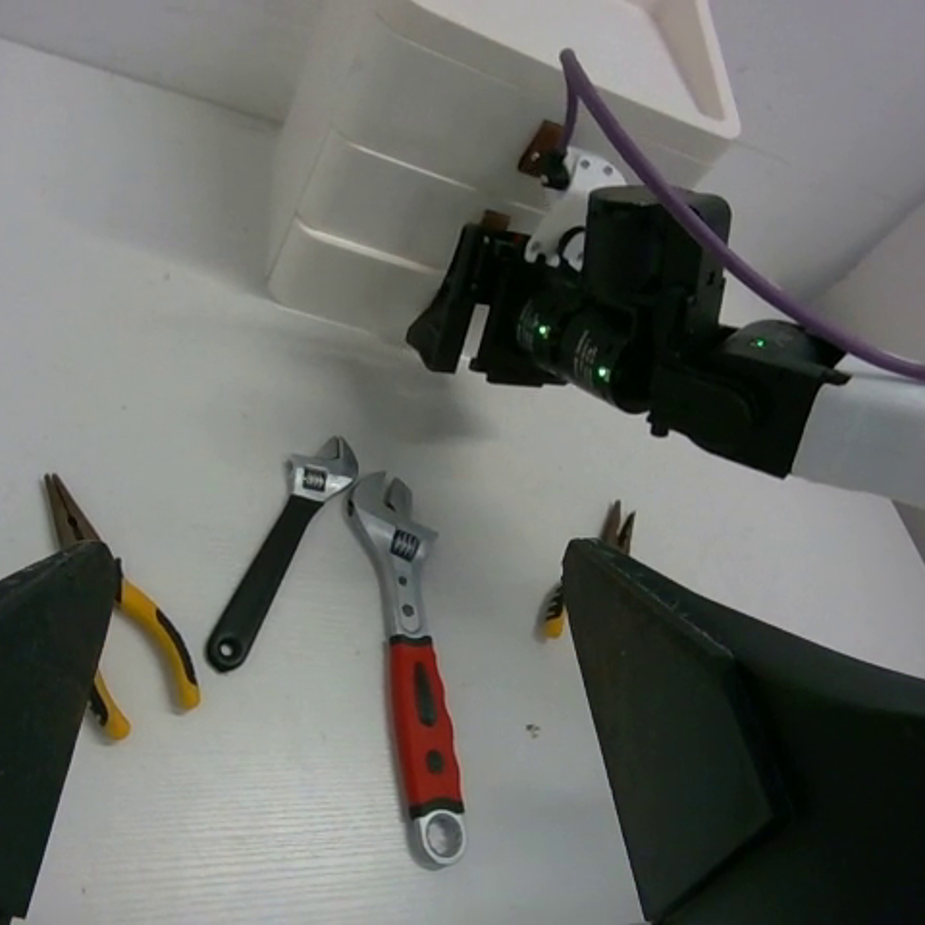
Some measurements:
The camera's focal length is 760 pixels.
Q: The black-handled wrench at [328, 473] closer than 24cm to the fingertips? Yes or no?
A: No
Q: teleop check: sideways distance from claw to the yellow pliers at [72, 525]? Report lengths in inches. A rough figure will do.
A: 6in to the left
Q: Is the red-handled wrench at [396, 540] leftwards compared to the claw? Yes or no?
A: No
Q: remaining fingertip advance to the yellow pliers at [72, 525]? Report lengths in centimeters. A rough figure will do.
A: Approx. 17cm
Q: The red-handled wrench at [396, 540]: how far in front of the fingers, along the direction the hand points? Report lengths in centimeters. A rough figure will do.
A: Approx. 20cm
